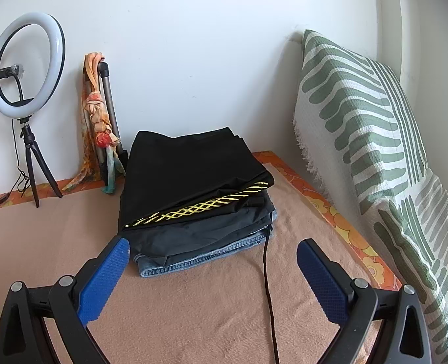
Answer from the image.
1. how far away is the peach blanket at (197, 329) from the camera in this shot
21.1 cm
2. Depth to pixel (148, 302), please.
23.5 cm
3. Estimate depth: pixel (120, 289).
24.3 cm
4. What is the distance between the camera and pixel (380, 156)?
36.5 cm
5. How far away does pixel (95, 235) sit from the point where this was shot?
31.9 cm
